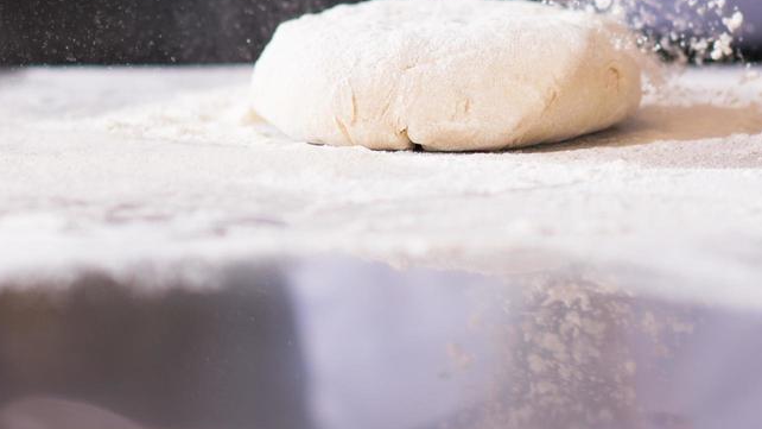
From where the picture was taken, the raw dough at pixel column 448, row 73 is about 92.3 cm away.
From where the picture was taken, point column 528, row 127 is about 92.9 cm away.
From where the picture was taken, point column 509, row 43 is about 92.9 cm away.
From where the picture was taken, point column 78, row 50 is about 114.8 cm away.
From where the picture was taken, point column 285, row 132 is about 95.6 cm away.
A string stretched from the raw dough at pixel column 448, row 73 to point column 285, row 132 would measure 7.4 cm.
